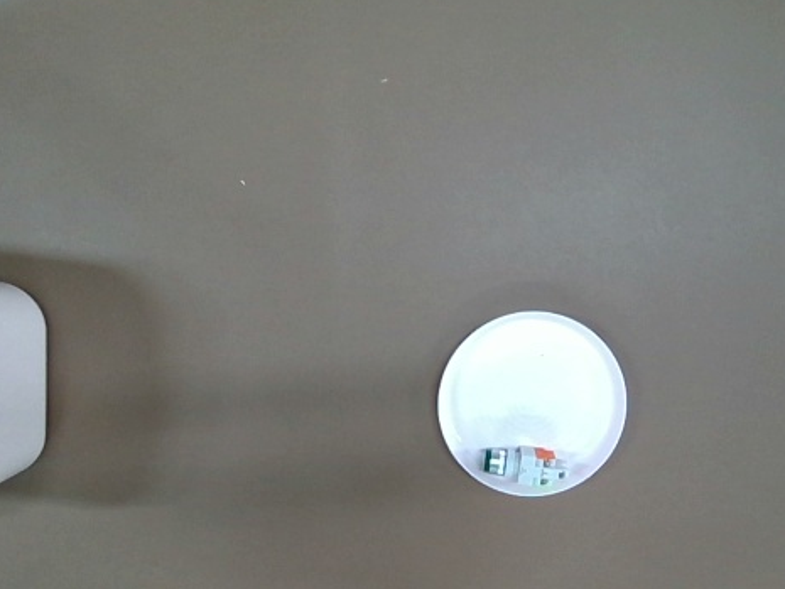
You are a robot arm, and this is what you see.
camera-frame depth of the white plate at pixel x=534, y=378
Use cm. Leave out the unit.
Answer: 65
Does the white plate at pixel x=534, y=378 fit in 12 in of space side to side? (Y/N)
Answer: Y
